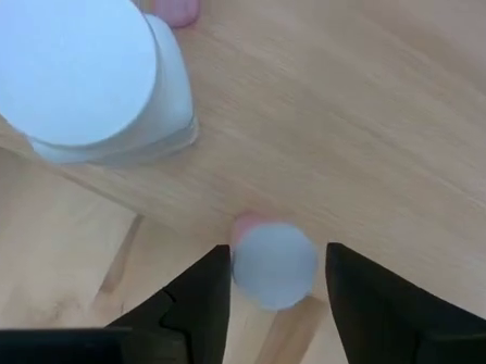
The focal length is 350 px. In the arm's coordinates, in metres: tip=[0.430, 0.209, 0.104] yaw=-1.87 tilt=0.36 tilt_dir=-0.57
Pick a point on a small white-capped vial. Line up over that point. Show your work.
Small white-capped vial: at (273, 266)
Where the gripper would land: (278, 260)
Error right in the image ≈ -0.002 m
Error up in the image ≈ -0.001 m
Image right, in the arm's axes = (cos(yaw), sin(yaw)) = (cos(-1.87), sin(-1.87)) = (-0.295, -0.956)
Image up, in the arm's axes = (-sin(yaw), cos(yaw)) = (0.956, -0.295)
Move = error right × image right + error up × image up = -0.002 × (-0.295, -0.956) + (-0.001) × (0.956, -0.295) = (0.000, 0.002) m
Goal = tip + move = (0.430, 0.209) + (0.000, 0.002) = (0.430, 0.211) m
Distance to move = √(0.000² + 0.002²) = 0.002 m
Lined up before the move (within 0.02 m)? 0.002 < 0.02, so yes
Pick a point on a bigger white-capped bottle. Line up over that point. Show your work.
Bigger white-capped bottle: at (77, 79)
Where the gripper would land: (278, 260)
Error right in the image ≈ -0.049 m
Error up in the image ≈ 0.046 m
Image right, in the arm's axes = (cos(yaw), sin(yaw)) = (cos(-1.87), sin(-1.87)) = (-0.295, -0.956)
Image up, in the arm's axes = (-sin(yaw), cos(yaw)) = (0.956, -0.295)
Move = error right × image right + error up × image up = -0.049 × (-0.295, -0.956) + 0.046 × (0.956, -0.295) = (0.058, 0.033) m
Goal = tip + move = (0.430, 0.209) + (0.058, 0.033) = (0.488, 0.242) m
Distance to move = √(0.058² + 0.033²) = 0.067 m
Lined up before the move (within 0.02 m)? 0.067 ≥ 0.02, so no
